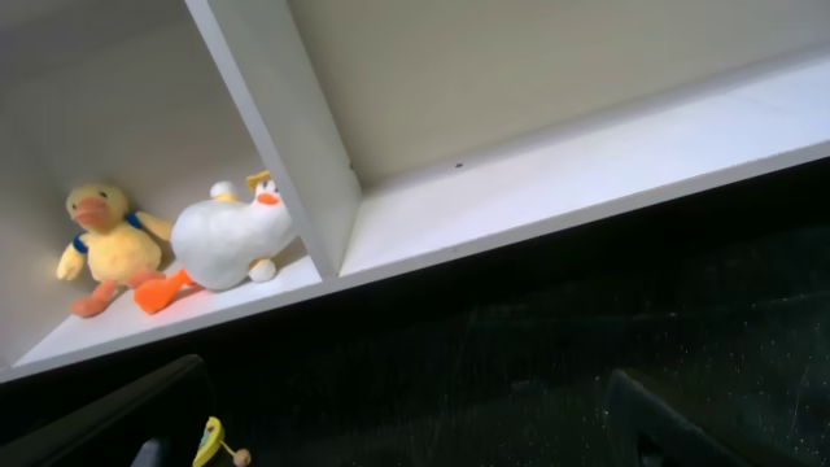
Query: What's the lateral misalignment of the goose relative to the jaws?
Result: Roughly 6.1 inches to the left.
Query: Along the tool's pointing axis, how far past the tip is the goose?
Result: Estimated 7.5 inches.
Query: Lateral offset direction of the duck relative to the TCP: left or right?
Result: Left for the duck.
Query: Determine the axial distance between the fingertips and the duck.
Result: Approximately 10.0 inches.
